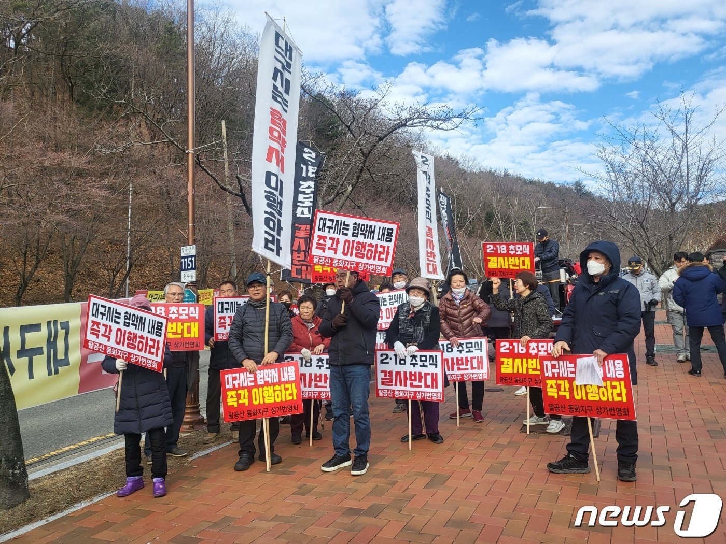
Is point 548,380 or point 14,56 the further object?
point 14,56

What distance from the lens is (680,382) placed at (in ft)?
28.8

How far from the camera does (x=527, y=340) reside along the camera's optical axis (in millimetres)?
6566

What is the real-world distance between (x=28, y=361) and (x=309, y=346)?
10.9ft

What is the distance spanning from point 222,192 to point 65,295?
7.70 meters

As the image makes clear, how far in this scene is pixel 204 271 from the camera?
23750mm

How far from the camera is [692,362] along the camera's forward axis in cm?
925

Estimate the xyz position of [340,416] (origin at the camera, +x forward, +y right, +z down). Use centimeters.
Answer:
(552, -23, 148)

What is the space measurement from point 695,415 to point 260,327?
5518 millimetres

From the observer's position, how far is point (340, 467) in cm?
545

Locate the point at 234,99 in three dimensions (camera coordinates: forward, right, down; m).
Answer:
(27.81, -6.63, -8.88)

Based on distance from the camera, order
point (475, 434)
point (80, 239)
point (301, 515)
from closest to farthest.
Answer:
point (301, 515)
point (475, 434)
point (80, 239)

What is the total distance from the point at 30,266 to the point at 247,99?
12498 mm

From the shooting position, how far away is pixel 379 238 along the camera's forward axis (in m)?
6.14

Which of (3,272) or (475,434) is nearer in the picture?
(475,434)

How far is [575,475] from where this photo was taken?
4.96 m

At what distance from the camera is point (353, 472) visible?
521cm

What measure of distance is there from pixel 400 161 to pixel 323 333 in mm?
10902

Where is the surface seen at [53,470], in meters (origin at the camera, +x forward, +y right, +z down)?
(5.81, -3.33, 2.14)

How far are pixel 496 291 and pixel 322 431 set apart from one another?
11.5 ft

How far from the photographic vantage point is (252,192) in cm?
569

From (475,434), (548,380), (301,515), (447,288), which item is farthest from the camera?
(447,288)

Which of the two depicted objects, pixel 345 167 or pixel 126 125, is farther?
pixel 126 125
